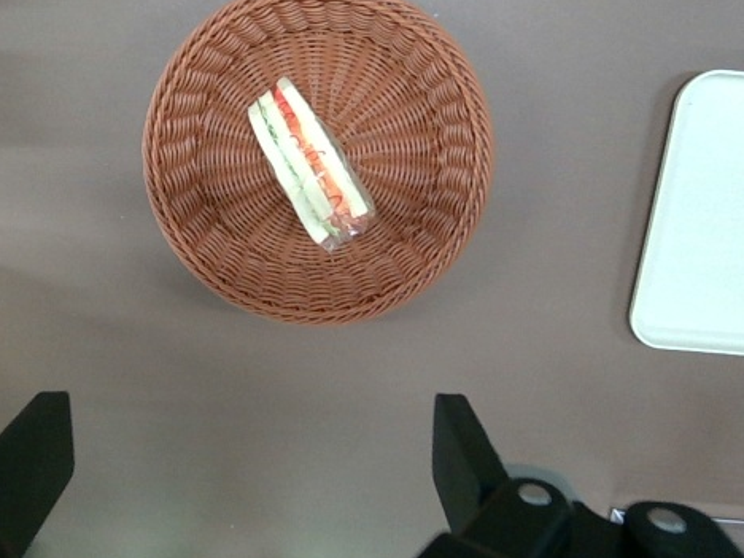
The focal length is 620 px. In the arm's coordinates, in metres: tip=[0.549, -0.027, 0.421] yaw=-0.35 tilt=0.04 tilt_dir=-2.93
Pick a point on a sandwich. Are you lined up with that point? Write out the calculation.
Sandwich: pixel (310, 167)
Where the gripper would land: (299, 198)
Offset right in the image ≈ 0.009 m
Offset up in the image ≈ 0.021 m
Image right, in the arm's axes = (cos(yaw), sin(yaw)) = (cos(-0.35), sin(-0.35)) = (0.939, -0.343)
Image up, in the arm's axes = (-sin(yaw), cos(yaw)) = (0.343, 0.939)
Move = offset right × image right + offset up × image up = 0.009 × (0.939, -0.343) + 0.021 × (0.343, 0.939) = (0.016, 0.017) m
New position = tip + move = (0.549, -0.027) + (0.016, 0.017) = (0.565, -0.010) m
Distance to move = √(0.016² + 0.017²) = 0.023 m
Lined up (within 0.02 m)? 0.023 ≥ 0.02, so no
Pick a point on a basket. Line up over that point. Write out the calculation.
Basket: pixel (207, 232)
Where the gripper would land: (299, 198)
Offset right in the image ≈ -0.087 m
Offset up in the image ≈ -0.047 m
Image right, in the arm's axes = (cos(yaw), sin(yaw)) = (cos(-0.35), sin(-0.35)) = (0.939, -0.343)
Image up, in the arm's axes = (-sin(yaw), cos(yaw)) = (0.343, 0.939)
Move = offset right × image right + offset up × image up = -0.087 × (0.939, -0.343) + (-0.047) × (0.343, 0.939) = (-0.098, -0.014) m
New position = tip + move = (0.549, -0.027) + (-0.098, -0.014) = (0.451, -0.041) m
Distance to move = √((-0.098)² + (-0.014)²) = 0.099 m
Lined up already (within 0.02 m)? 0.099 ≥ 0.02, so no
